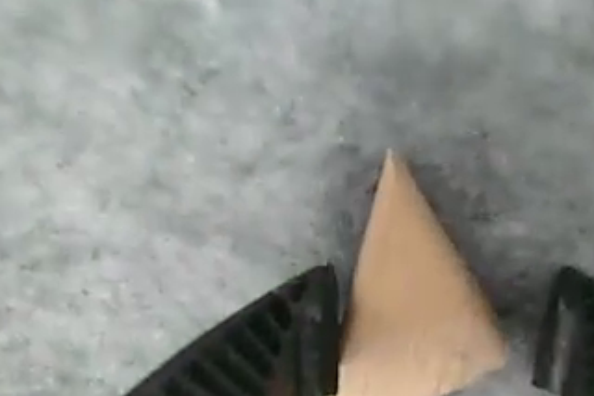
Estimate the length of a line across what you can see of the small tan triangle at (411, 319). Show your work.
Actual span: about 2.4 cm
Opposite edges: (351, 303), (505, 346)
Span in pixels = sqrt((505 - 351)^2 + (346 - 303)^2) = 160 px
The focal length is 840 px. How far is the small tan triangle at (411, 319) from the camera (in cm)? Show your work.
Depth = focal length * actual span / span in pixels = 840 * 2.4 / 160 = 12.6 cm
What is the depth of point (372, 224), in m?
0.119
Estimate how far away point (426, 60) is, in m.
0.113
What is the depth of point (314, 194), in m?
0.121
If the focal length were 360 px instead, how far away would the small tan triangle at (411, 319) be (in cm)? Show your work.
Depth = focal length * actual span / span in pixels = 360 * 2.4 / 160 = 5.4 cm
